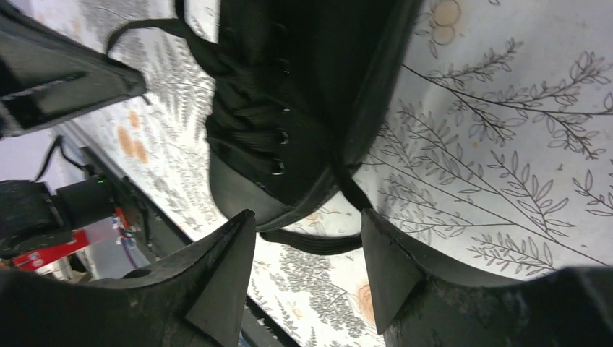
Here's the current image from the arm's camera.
From where the camera is, is the spot at pixel column 591, row 136 the more distant one compared to the spot at pixel column 421, row 125? Reply YES or NO.
NO
distance camera the spot at pixel column 479, row 251
Roughly is fine.
In this image, the depth of the spot at pixel column 479, row 251 is roughly 14cm.
What is the depth value of the spot at pixel column 118, row 222? Roughly is fine.
In this image, the depth of the spot at pixel column 118, row 222 is roughly 51cm.
What's the depth of the spot at pixel column 238, row 77 in this frame? Roughly is fine.
Along the camera's viewing axis, the spot at pixel column 238, row 77 is 13cm out.
